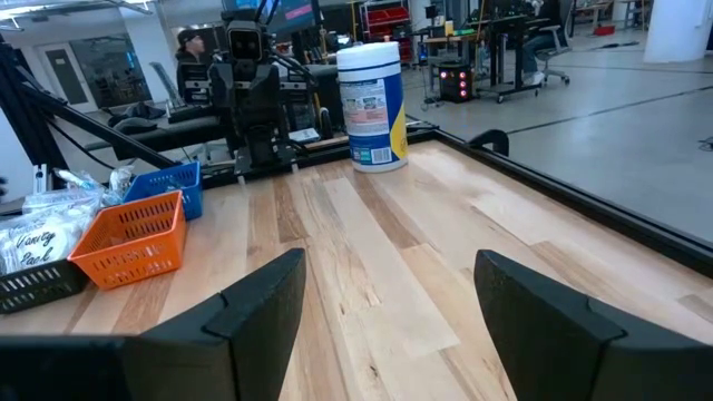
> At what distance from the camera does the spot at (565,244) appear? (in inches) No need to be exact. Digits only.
15
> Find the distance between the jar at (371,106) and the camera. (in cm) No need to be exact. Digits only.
60
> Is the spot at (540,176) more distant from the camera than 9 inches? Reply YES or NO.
YES
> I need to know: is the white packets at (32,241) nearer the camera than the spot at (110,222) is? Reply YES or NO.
YES
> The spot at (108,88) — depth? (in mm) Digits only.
3948
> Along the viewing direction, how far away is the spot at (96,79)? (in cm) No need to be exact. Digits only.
389
